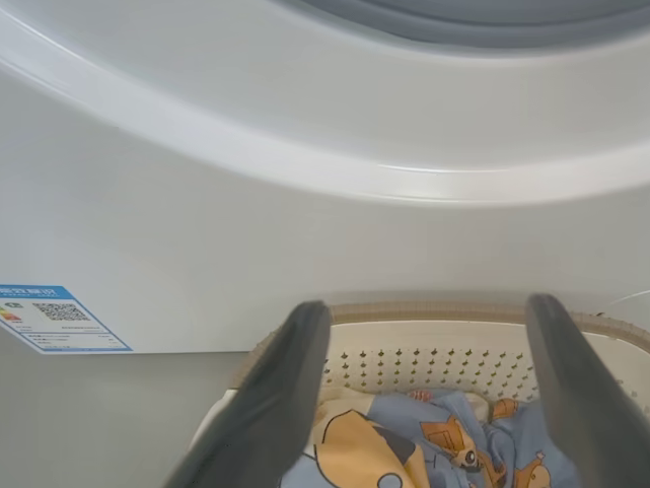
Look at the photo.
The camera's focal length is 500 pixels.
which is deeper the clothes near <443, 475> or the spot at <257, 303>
spot at <257, 303>
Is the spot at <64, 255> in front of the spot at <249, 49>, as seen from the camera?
No
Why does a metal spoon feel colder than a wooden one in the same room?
Metal conducts heat away from your hand faster than wood does.
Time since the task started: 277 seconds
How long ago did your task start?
277 seconds ago
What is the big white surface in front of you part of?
It looks like the front of a white washing machine or dryer.
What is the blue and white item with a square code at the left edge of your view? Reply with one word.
Label
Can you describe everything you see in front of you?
A large white appliance with a rounded front fills most of the view, with a blue and white label near its lower left corner. Below it is a cream basket with small holes, holding blue fabric printed with cartoon animals. Your two dark gripper fingers reach in over the basket from the bottom.
